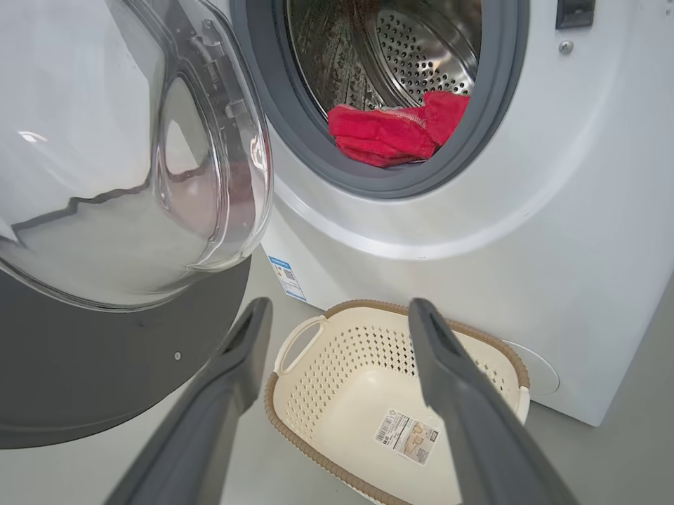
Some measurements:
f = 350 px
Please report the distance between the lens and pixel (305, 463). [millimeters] Approximately 504mm
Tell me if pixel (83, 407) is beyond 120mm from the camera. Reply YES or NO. YES
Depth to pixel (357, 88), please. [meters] Approximately 0.741m
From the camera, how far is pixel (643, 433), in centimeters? Approximately 42.6cm
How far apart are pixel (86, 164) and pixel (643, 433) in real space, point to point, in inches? Approximately 26.4in
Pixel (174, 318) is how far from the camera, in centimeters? Approximately 31.3cm
